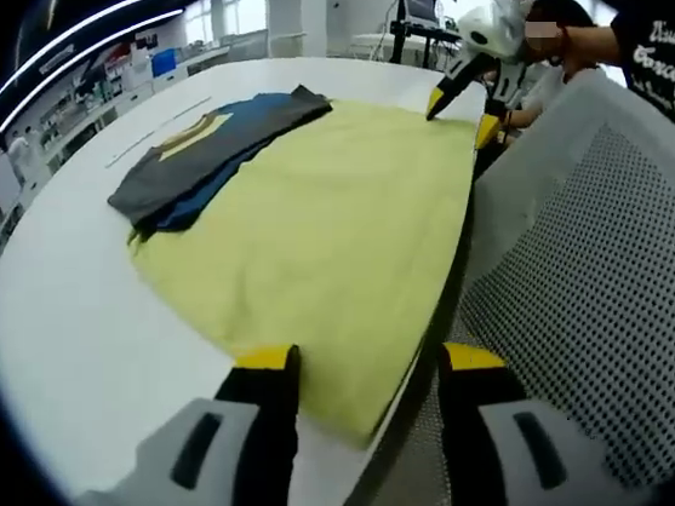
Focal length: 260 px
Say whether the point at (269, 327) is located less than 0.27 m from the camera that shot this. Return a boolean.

true

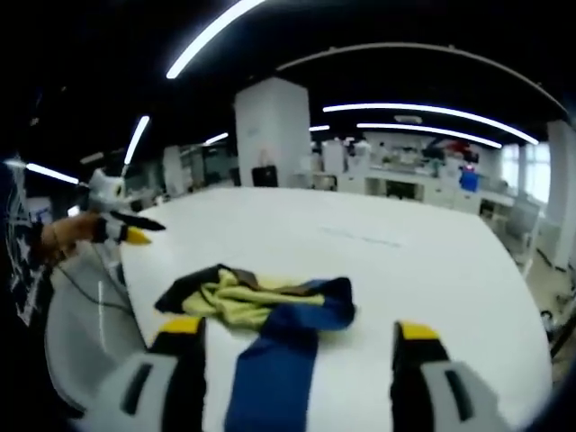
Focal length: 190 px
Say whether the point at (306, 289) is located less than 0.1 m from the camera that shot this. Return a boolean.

false

